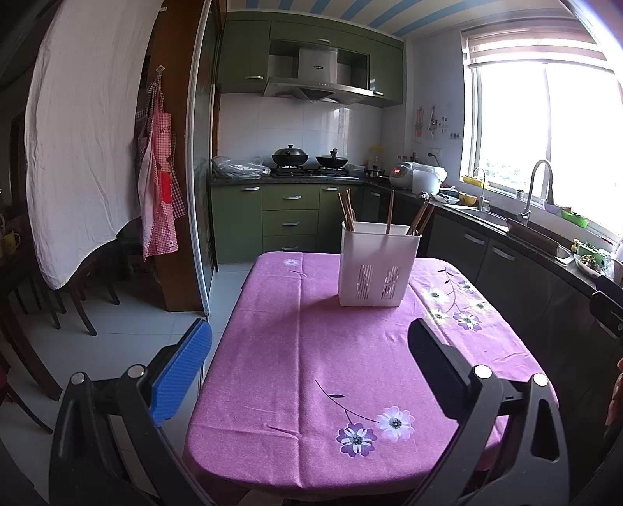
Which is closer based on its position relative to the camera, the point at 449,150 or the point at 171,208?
the point at 171,208

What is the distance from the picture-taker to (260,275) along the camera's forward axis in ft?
1.84

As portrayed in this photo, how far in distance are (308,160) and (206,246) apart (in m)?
1.32

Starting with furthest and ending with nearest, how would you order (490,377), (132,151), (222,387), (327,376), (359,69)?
(359,69), (132,151), (327,376), (222,387), (490,377)

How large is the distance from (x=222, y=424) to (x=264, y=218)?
5.810 ft

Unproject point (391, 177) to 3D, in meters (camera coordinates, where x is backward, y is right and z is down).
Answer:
(-1.720, 0.640, -0.603)

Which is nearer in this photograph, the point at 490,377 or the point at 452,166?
the point at 490,377

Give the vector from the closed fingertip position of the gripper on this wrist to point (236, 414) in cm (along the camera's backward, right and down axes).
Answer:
(-10.8, -9.0, 16.2)

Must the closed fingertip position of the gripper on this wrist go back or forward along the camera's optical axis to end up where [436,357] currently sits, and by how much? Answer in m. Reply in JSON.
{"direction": "back", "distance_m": 0.051}

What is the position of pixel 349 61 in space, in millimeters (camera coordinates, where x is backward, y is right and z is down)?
(-1837, 413, -1991)

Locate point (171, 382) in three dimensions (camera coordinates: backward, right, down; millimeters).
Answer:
(-68, -50, 46)

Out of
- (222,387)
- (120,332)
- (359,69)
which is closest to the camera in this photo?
(222,387)

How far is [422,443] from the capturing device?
0.648 feet

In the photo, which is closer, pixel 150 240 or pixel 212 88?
pixel 150 240

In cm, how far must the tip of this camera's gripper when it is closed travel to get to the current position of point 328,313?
32.4

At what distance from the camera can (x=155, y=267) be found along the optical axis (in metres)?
1.40

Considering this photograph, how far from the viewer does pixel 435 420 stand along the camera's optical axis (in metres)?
0.23

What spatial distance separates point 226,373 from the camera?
0.30m

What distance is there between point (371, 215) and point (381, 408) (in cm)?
177.1

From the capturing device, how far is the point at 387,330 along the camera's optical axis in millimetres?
400

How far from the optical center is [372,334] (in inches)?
15.44

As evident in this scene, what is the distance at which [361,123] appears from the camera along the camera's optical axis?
2279 mm

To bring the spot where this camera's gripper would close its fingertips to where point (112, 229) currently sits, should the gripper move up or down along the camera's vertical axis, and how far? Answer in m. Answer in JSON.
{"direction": "up", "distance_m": 0.143}

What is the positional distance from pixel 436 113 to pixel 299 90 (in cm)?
121.9

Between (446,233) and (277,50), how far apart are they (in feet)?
7.04

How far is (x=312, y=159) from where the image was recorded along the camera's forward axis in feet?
7.52

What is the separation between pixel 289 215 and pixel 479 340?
173.3 centimetres
